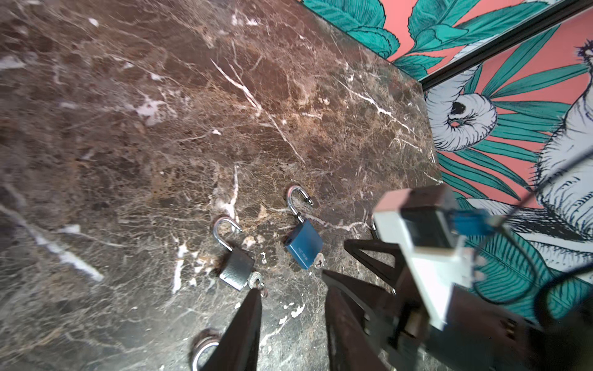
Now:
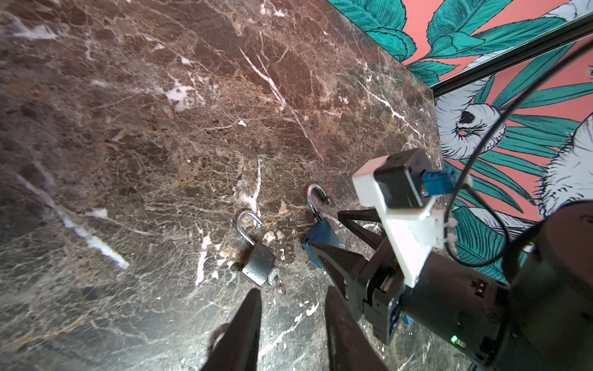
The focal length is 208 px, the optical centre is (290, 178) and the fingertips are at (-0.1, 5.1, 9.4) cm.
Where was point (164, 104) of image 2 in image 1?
[134, 120]
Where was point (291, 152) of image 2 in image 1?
[269, 156]
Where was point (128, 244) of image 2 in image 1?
[102, 257]
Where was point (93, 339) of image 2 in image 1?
[69, 350]
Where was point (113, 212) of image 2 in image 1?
[85, 227]
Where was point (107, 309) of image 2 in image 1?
[82, 322]
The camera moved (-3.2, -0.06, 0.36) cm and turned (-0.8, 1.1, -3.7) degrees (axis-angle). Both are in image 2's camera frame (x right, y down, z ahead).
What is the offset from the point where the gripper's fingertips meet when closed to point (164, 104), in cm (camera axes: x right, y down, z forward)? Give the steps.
Match in image 1: (134, 120)
Lens distortion: small
Without the rotation = (134, 120) rotated by (0.8, -1.1, 3.7) degrees = (131, 106)
Disparity in x = 131 - 164 = -33 px
Pixels from centre = 131 - 290 = -159 px
Depth = (focal length · move right - pixels from centre · move ahead) / disparity = (208 · (-3.2) - (-159) · 0.36) / (-33) = (-665.6 - (-57.24)) / (-33) = -608.36 / (-33) = 18.4 cm
Right of the camera ≈ -11.1 cm
Down from the camera ≈ -6.1 cm
From the fingertips = (right, down, depth) - fingertips = (-11.1, -6.1, 18.4) - (-0.1, 5.1, 9.4) = (-11.0, -11.2, 9.0) cm
If I closed now, would that point be between the fingertips? no
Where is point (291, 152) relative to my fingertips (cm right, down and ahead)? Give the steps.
Match in image 1: (269, 156)
Lens distortion: small
Without the rotation = (269, 156) rotated by (0.8, -1.1, 3.7) degrees = (266, 152)
Disparity in x = 266 - 291 = -25 px
Pixels from centre = 266 - 290 = -24 px
Depth = (focal length · move right - pixels from centre · move ahead) / disparity = (208 · (-3.2) - (-24) · 0.36) / (-25) = (-665.6 - (-8.64)) / (-25) = -656.96 / (-25) = 26.3 cm
Right of the camera ≈ 0.1 cm
Down from the camera ≈ -3.1 cm
From the fingertips = (right, down, depth) - fingertips = (0.1, -3.1, 26.3) - (-0.1, 5.1, 9.4) = (0.2, -8.2, 16.9) cm
If I closed now, would that point be between the fingertips? no
